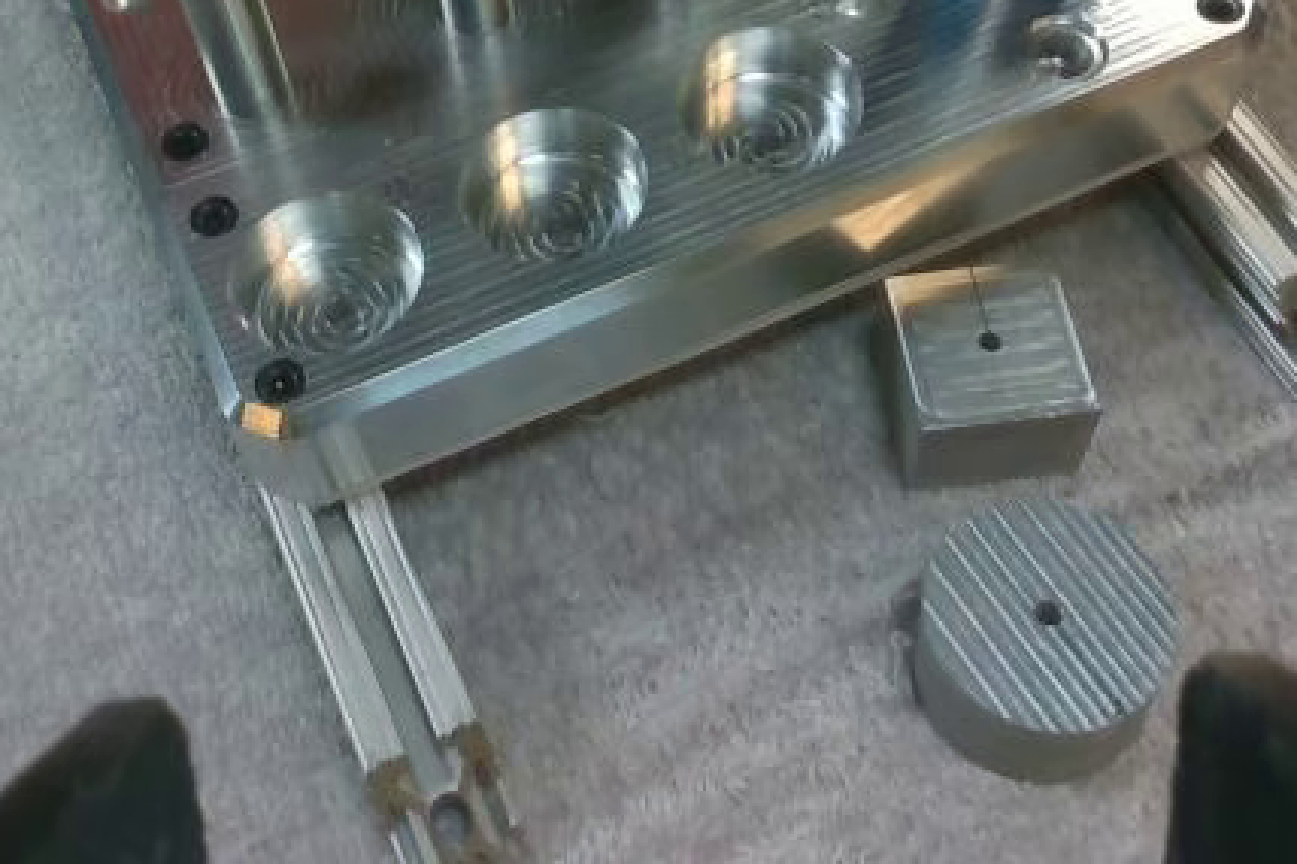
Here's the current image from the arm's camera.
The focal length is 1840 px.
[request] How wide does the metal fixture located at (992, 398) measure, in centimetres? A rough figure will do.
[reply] about 4 cm
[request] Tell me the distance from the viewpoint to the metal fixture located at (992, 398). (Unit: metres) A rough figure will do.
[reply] about 0.39 m
